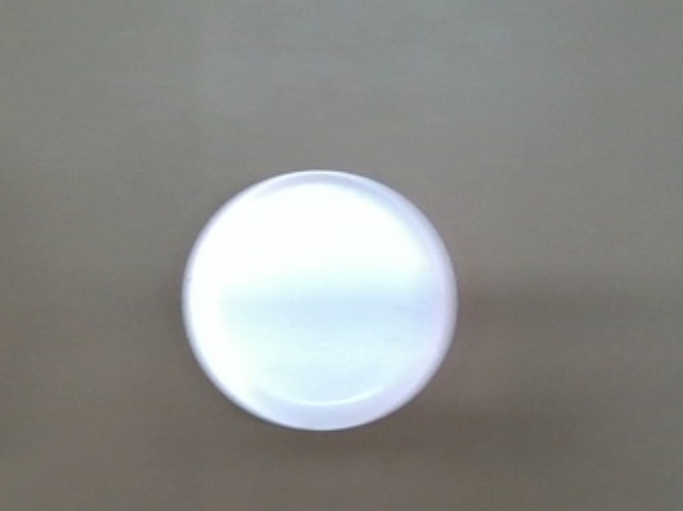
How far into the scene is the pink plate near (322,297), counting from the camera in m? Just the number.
0.56
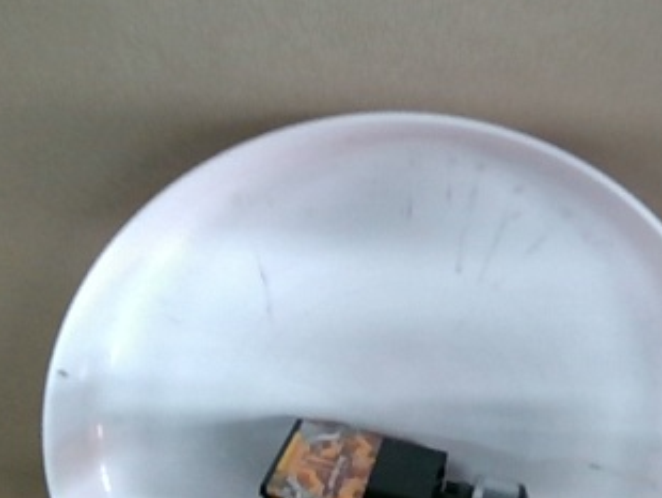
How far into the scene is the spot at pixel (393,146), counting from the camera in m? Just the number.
0.21
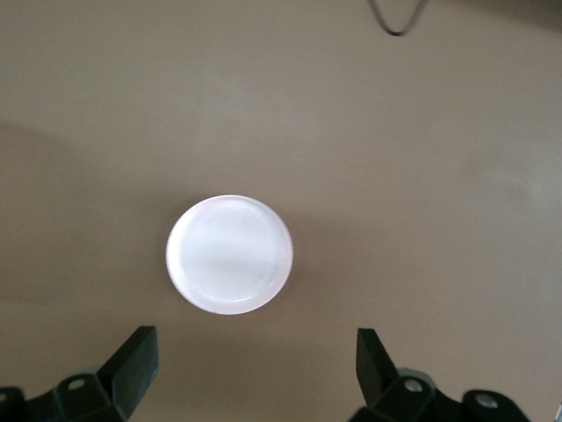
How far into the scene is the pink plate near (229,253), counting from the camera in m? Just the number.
0.52
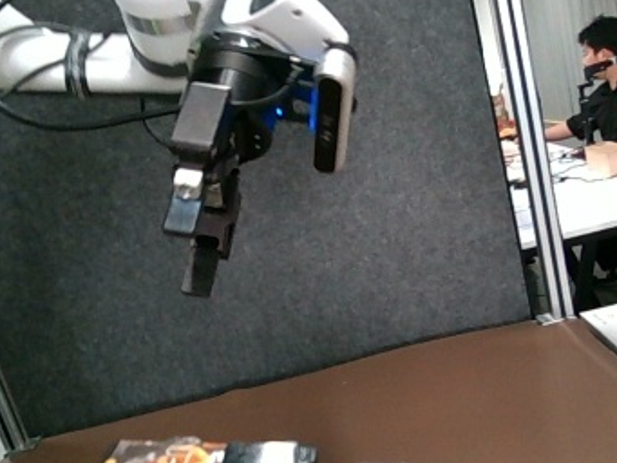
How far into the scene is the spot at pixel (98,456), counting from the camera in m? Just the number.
1.31
